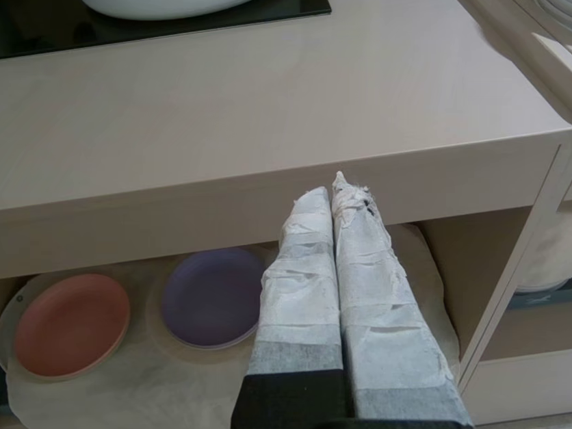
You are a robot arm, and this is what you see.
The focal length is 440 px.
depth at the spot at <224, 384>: 68.4 centimetres.
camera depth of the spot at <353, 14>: 51.3 centimetres.
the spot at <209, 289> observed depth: 76.3 centimetres.
